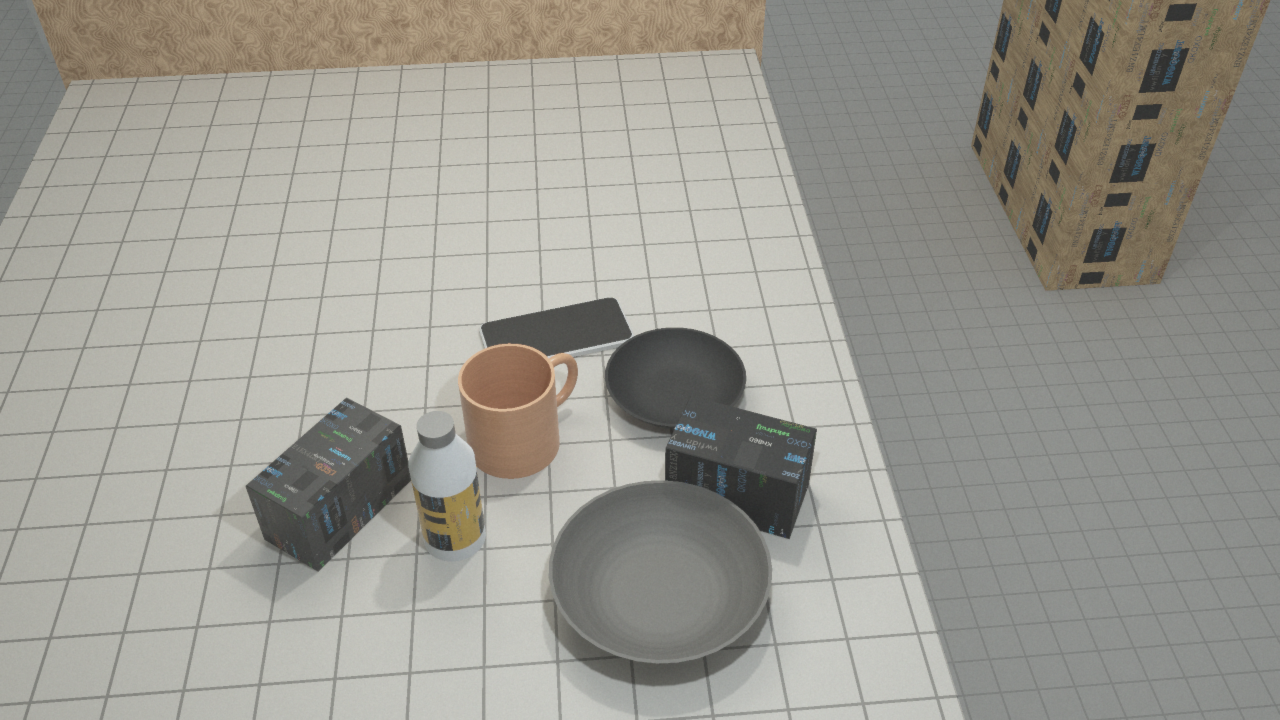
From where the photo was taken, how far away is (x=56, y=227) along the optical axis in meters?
1.391

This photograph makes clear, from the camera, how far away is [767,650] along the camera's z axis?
0.977 m

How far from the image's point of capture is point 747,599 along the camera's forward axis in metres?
0.988

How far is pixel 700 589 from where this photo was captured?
1016 millimetres

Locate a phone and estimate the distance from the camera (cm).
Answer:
[563,328], 124.9 cm

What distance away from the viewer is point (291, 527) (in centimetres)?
100.7

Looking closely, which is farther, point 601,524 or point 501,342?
point 501,342

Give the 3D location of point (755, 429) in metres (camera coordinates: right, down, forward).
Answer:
(0.102, 0.061, 1.051)

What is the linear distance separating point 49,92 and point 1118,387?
2.682 meters

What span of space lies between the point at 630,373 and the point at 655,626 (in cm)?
29.5

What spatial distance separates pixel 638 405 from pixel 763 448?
0.582 ft

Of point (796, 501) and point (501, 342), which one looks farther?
point (501, 342)

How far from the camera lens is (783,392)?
1.192 metres

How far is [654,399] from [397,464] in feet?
0.854

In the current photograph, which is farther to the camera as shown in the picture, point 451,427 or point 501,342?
point 501,342

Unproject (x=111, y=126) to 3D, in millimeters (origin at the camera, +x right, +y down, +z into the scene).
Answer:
(-684, -302, 1546)

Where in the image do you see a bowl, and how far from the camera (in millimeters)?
(660,571), 1030 millimeters

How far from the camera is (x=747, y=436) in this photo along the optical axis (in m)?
1.045

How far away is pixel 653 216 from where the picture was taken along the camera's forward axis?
1.403 metres
